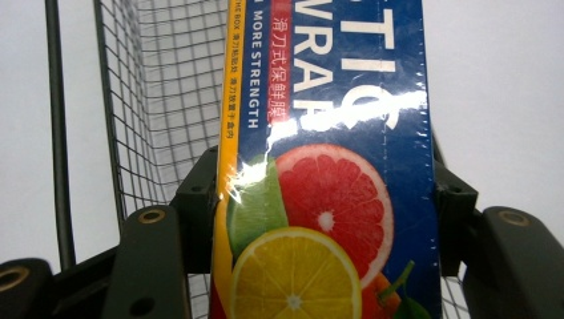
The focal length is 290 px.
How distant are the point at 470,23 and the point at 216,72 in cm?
21.9

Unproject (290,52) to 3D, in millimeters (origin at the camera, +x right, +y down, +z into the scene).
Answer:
(2, -30, 81)

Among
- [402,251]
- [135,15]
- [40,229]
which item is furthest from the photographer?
[135,15]

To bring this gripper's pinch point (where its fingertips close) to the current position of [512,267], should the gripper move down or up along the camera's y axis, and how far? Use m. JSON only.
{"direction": "down", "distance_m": 0.019}

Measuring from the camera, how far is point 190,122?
0.223 meters

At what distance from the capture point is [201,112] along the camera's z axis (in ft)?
0.738

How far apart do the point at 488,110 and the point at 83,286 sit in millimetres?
274

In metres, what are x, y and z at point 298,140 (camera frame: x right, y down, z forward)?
(0.004, -0.005, 0.076)

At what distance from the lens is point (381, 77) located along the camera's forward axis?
0.262 feet

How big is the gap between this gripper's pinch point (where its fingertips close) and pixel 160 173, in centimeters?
14.4

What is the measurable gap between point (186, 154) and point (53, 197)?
10.4 cm

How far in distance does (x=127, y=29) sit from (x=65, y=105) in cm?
7.9

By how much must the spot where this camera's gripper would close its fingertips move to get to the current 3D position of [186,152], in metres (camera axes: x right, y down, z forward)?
(-0.082, -0.008, 0.107)

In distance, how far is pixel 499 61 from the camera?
0.778 feet

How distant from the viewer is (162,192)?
211 millimetres

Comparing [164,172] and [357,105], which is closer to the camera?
[357,105]

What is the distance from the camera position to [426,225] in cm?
7.3

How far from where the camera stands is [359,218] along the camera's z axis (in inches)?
2.85

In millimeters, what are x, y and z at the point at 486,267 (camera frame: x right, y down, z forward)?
(46, 24, 64)

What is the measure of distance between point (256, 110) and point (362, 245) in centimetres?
4.4

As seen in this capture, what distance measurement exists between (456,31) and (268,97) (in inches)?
9.51

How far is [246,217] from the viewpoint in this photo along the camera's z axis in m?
0.073

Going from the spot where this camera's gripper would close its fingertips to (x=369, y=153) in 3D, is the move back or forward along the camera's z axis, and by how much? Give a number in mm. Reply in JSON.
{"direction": "back", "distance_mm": 36}

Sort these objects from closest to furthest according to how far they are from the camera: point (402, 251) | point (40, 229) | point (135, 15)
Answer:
point (402, 251), point (40, 229), point (135, 15)

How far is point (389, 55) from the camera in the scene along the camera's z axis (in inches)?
3.20

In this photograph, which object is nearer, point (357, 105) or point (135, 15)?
point (357, 105)

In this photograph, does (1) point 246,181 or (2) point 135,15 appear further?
(2) point 135,15
